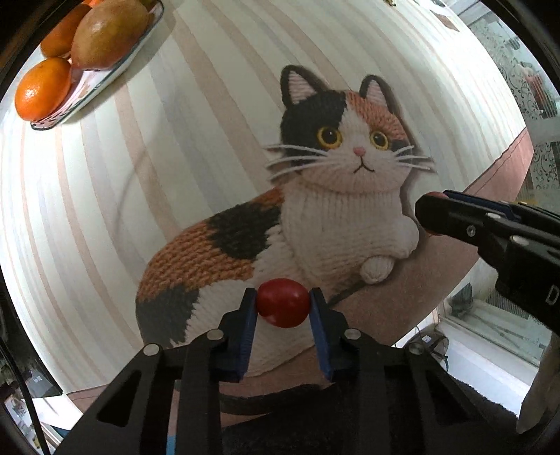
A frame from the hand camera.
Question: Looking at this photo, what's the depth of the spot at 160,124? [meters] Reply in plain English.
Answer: Maybe 0.109 m.

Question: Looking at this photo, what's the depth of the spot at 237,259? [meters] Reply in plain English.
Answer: Maybe 0.123 m.

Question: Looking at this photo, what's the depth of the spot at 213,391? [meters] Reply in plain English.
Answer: Maybe 0.050 m.

